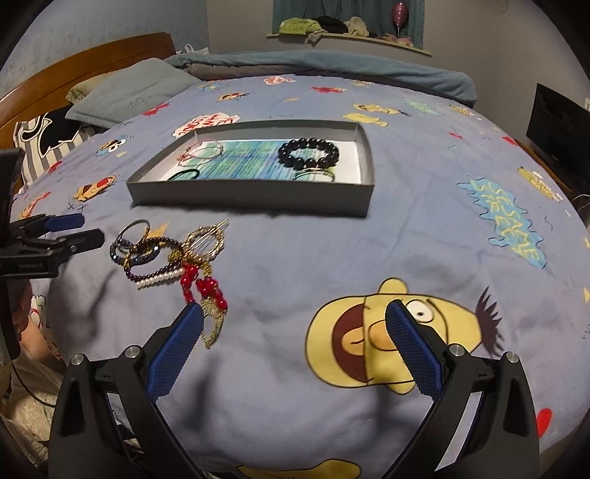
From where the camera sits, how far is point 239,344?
14.3cm

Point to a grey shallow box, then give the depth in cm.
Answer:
[250,196], 20.9 cm

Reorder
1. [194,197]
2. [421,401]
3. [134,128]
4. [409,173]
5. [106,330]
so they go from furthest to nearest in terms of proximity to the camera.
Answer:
[134,128] > [409,173] > [194,197] > [106,330] > [421,401]

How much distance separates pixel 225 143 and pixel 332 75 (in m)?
0.95

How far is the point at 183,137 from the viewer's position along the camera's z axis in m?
0.34

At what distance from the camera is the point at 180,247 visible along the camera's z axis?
0.20m

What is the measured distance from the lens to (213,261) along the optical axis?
0.596ft

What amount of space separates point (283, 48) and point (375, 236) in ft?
7.92

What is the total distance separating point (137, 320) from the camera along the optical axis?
6.08 inches

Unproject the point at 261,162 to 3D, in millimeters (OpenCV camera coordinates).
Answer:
(-41, -107, 293)

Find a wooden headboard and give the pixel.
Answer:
(92,62)

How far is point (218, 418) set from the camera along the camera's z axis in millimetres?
108

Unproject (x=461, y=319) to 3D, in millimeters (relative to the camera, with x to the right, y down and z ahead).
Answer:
(128, 59, 129)

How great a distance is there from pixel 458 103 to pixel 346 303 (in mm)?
1223

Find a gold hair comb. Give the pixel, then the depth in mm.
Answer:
(207, 240), 197 mm

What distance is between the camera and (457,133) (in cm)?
40.1

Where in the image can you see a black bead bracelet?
(308,152)

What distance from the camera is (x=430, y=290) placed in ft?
0.49

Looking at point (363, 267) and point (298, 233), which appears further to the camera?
point (298, 233)

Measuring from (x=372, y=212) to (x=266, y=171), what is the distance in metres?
0.14

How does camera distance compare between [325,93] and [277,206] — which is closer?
[277,206]
